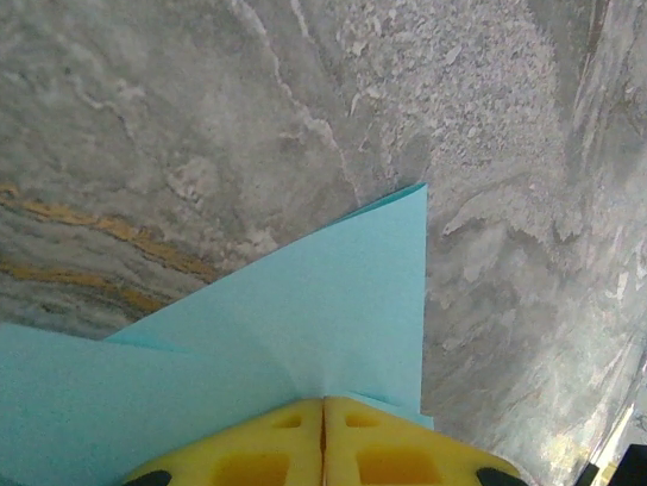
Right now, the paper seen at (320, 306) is 1.0 in from the gripper tips.
